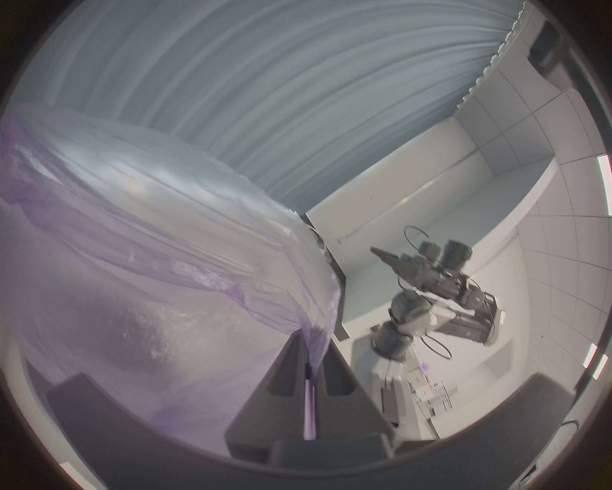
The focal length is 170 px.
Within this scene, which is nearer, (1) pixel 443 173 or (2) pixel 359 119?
(2) pixel 359 119

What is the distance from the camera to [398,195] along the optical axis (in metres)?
1.799

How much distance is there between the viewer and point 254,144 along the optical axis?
2.309 ft

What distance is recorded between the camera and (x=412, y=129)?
135.5 cm

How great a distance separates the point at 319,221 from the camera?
2107 millimetres

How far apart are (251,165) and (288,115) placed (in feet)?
1.147

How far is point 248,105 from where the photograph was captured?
48.4 cm

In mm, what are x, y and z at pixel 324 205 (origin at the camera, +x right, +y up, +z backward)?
(229, 515, -2060)

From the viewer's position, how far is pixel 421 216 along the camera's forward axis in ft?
5.775

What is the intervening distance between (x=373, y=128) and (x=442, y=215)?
1426mm

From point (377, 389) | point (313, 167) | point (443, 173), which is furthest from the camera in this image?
point (443, 173)

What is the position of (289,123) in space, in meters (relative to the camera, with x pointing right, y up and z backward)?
(-0.077, 0.572, -0.666)

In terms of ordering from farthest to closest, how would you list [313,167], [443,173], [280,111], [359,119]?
[443,173]
[313,167]
[359,119]
[280,111]

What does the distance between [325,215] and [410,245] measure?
3.574 feet

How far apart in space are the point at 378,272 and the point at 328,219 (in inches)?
35.12

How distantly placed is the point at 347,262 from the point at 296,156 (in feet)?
4.824

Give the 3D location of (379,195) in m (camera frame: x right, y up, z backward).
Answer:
(0.889, 0.609, -1.862)

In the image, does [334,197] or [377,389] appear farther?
[334,197]

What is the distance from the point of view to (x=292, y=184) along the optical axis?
1.332 m

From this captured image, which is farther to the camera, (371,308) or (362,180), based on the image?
(362,180)

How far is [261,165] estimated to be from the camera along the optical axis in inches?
35.82

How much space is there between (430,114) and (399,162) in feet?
2.209

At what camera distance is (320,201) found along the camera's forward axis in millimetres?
2078
